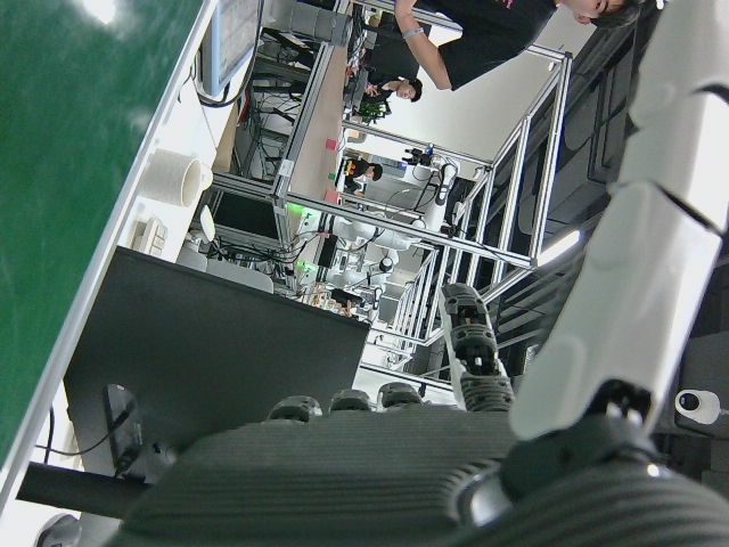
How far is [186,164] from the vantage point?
0.833m

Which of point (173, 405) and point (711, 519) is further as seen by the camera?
point (173, 405)

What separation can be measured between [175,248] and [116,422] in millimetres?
565

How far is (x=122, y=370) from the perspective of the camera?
559mm

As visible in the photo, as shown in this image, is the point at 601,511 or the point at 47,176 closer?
the point at 601,511

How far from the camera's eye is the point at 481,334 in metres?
0.204

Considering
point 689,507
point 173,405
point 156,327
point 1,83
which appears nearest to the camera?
point 689,507

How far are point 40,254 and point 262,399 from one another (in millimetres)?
389

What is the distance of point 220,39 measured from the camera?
3.193ft

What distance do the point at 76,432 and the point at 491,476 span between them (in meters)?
0.686

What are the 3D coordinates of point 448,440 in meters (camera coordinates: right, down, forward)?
(0.014, 0.029, 0.093)

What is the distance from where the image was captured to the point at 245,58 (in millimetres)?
1171

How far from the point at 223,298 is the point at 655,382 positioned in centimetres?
44.6

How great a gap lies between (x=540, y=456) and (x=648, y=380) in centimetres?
1.9

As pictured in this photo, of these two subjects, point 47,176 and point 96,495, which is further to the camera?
point 96,495

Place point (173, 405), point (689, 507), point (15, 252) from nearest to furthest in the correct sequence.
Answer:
1. point (689, 507)
2. point (15, 252)
3. point (173, 405)

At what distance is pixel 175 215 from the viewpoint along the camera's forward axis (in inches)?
42.17

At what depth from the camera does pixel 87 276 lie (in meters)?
0.215

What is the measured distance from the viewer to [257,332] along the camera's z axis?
1.634 feet

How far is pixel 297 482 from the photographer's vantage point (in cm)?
8.3

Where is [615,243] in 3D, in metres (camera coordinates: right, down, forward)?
(0.038, -0.005, 0.080)

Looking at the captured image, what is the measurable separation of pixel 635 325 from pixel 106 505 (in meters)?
0.616

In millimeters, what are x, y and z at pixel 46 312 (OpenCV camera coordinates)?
(-116, 13, 191)
